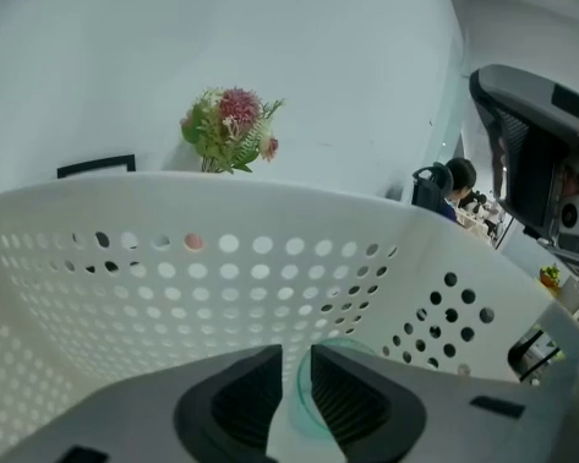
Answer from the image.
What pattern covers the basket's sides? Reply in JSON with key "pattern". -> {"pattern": "rows of round holes"}
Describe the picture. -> A gripper's dark fingers reach into a white perforated basket with a pale green object in it, while flowers, a white wall and a person appear in the background.
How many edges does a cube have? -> A cube has 12 edges.
What depth does the camera see the basket at pixel (413, 276) at? -> approximately 0.113 m
Say the depth of point (414, 109). -> approximately 0.730 m
Quick one: depth of point (318, 232)? -> approximately 0.091 m
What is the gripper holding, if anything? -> Nothing clearly held; pale green object behind fingertips
Between point (189, 284) and point (331, 286), which is further from where the shot was taken? -> point (331, 286)
